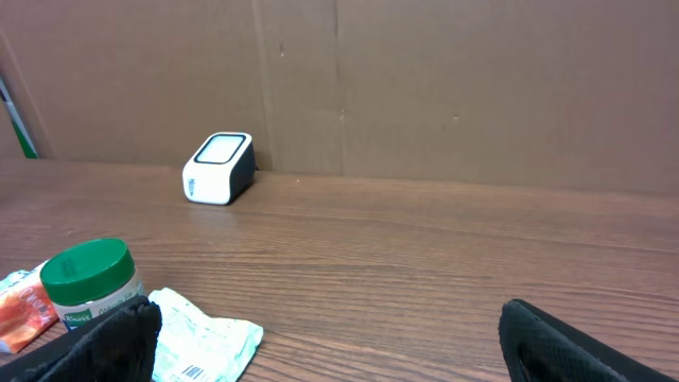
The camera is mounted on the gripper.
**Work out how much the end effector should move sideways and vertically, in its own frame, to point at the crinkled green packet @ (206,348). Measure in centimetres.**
left: 11.4 cm, down: 17.9 cm

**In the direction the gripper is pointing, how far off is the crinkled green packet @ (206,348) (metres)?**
about 0.141 m

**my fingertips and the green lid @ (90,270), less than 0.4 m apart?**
yes

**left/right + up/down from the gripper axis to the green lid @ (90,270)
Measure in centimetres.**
left: 18.7 cm, down: 9.2 cm

